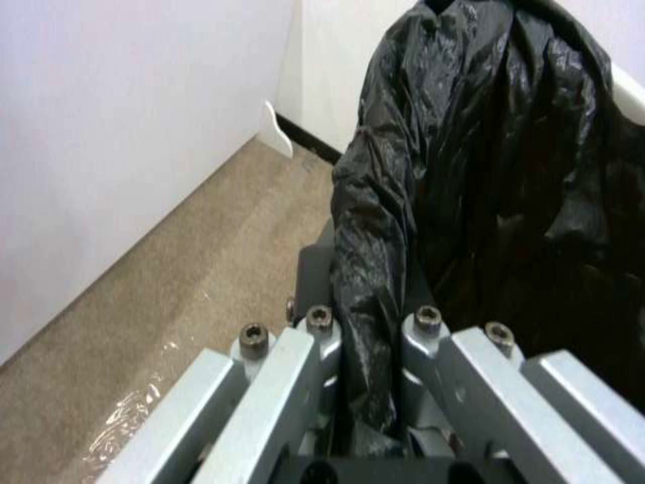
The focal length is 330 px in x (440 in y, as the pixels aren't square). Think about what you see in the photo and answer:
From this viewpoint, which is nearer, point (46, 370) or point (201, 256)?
point (46, 370)

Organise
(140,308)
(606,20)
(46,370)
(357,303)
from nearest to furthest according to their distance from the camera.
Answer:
(357,303) < (46,370) < (140,308) < (606,20)

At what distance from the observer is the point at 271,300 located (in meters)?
0.733

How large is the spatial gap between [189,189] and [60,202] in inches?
14.34

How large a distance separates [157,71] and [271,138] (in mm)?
606

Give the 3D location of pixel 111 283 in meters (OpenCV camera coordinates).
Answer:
(-0.399, 0.060, 0.609)

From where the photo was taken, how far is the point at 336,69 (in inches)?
43.94

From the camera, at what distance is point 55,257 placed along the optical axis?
47.2 centimetres

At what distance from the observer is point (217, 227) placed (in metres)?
0.806

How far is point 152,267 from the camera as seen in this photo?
665mm

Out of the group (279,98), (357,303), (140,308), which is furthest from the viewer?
(279,98)

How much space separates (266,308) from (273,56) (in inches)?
24.88

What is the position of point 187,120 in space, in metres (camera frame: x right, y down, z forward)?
(-0.286, -0.187, 0.682)

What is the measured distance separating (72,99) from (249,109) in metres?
0.620

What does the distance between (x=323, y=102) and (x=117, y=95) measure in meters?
0.783

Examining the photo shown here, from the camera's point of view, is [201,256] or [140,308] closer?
[140,308]

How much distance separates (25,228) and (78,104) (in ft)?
0.440

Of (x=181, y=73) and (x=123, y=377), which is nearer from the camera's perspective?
(x=123, y=377)

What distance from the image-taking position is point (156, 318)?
60.2cm

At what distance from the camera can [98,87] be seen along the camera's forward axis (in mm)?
436

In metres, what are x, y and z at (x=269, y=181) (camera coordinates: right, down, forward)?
(-0.169, -0.138, 1.017)

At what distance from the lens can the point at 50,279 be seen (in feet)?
1.575

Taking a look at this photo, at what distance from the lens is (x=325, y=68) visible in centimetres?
112.2
